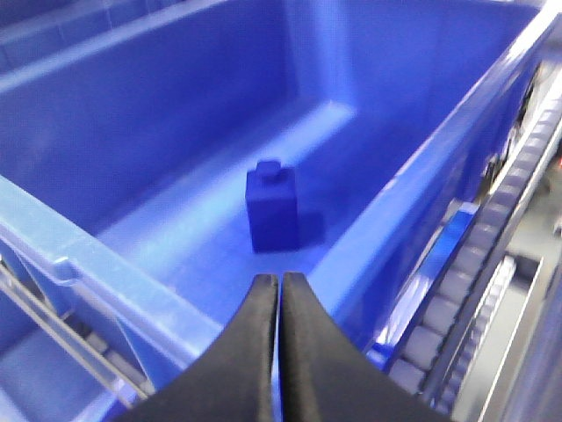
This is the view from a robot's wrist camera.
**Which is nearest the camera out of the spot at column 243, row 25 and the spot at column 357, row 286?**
The spot at column 357, row 286.

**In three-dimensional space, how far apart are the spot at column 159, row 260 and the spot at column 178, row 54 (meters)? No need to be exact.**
0.22 metres.

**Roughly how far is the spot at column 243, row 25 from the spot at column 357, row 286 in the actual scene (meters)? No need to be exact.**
0.44 metres.

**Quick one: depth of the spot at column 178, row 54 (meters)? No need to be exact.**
0.47 metres.

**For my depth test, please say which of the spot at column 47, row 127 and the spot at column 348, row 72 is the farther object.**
The spot at column 348, row 72.

